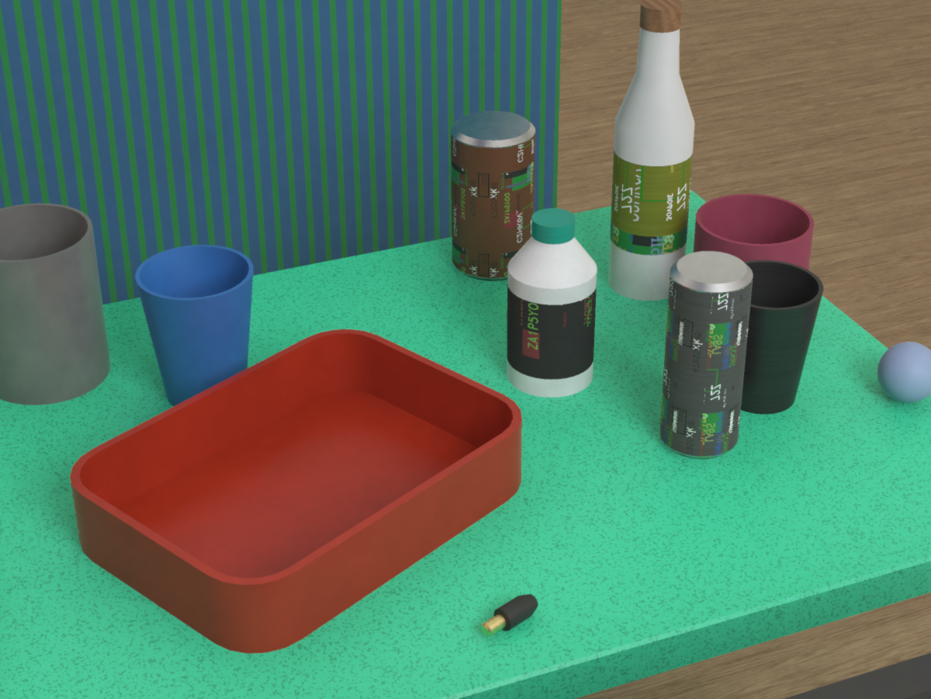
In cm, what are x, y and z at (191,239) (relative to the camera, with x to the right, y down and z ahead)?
(-27.0, -10.8, 166.2)

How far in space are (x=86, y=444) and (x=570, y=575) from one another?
1.163 feet

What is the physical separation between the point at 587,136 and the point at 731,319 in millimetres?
2272

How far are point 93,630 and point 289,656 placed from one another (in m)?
0.119

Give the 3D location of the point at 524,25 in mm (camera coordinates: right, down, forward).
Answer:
(59, -324, 1693)

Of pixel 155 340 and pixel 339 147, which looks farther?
pixel 339 147

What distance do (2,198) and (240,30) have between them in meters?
0.270

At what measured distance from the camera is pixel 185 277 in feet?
3.945

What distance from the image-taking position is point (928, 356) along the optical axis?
3.856 ft

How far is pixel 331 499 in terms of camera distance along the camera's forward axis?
109.5 centimetres

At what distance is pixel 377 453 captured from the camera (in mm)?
1140

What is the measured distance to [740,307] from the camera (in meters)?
1.080

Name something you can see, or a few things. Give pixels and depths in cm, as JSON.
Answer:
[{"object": "plug", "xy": [510, 614], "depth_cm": 98.0}, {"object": "bin", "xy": [296, 486], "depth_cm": 110.8}]

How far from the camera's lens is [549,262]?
45.74 inches

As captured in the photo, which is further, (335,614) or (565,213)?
(565,213)

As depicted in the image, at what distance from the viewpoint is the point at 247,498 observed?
1097mm

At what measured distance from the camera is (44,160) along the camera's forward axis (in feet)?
5.134

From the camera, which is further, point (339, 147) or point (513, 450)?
point (339, 147)
